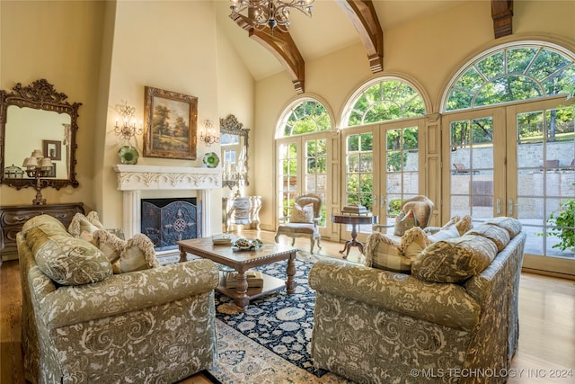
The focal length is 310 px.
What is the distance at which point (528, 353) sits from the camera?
6.93 feet

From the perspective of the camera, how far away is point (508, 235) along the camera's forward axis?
2.04 metres

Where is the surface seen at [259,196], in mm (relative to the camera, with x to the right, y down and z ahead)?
(-682, 108, 7379)

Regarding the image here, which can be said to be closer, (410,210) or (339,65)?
(410,210)

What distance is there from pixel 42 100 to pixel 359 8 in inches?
205

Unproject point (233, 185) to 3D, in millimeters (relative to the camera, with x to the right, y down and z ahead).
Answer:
(-1272, -147, 7168)

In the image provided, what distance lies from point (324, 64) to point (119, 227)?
4.81 metres

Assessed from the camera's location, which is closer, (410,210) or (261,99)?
(410,210)

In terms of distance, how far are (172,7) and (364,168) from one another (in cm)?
440

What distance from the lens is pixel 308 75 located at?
21.3ft

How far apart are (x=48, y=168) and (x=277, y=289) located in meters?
4.20

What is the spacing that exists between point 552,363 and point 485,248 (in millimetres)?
1197

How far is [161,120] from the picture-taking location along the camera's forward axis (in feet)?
17.3

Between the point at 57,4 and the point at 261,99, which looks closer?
the point at 57,4

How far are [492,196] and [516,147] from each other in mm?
697

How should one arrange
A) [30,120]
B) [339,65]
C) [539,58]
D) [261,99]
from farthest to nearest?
[261,99] → [339,65] → [30,120] → [539,58]

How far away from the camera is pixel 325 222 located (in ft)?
20.6

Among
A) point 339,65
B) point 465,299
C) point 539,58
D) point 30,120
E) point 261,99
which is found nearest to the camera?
point 465,299

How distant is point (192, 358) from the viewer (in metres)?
1.78

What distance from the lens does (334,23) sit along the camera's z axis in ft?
18.2

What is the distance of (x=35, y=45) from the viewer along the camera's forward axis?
4.77m

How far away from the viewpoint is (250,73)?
7.54m

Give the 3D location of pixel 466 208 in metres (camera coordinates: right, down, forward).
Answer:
(2.60, 0.23, 4.45)
